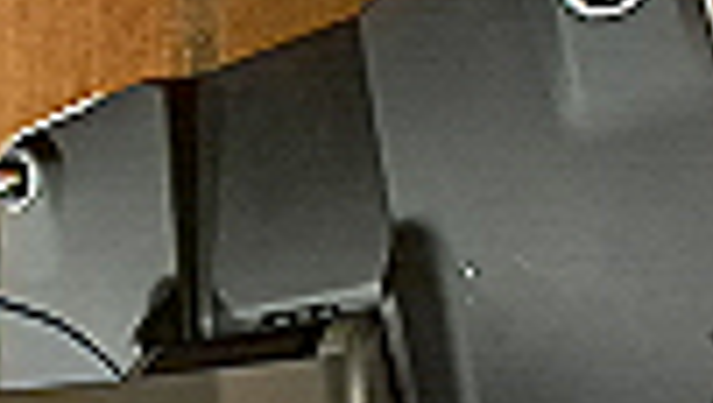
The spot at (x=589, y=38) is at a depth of 15.7 inches.
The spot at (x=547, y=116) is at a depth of 15.9 inches.
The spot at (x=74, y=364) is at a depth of 22.0 inches.
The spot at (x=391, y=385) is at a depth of 15.1 inches.
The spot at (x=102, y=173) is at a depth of 22.6 inches.
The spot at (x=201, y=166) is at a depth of 22.2 inches.
